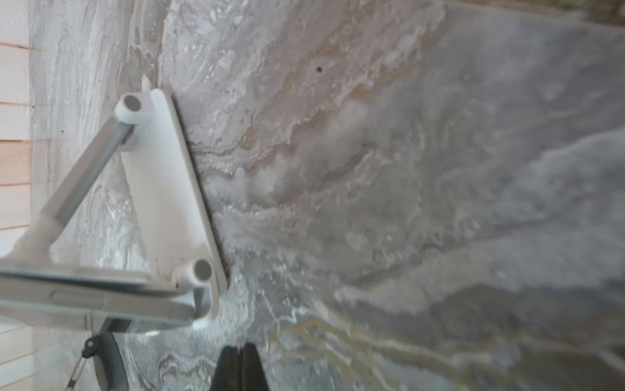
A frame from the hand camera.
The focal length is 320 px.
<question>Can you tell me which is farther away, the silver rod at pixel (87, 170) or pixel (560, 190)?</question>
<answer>The silver rod at pixel (87, 170), I'd say.</answer>
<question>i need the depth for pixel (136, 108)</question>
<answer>Somewhere near 14.3 cm.</answer>
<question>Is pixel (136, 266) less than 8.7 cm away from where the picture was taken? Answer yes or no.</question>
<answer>No.</answer>
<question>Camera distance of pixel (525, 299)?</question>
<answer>Estimated at 8.9 cm.</answer>
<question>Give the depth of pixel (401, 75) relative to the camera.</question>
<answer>Approximately 9.6 cm.</answer>
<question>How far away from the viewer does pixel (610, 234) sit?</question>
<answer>The camera is 8.0 cm from pixel (610, 234).</answer>
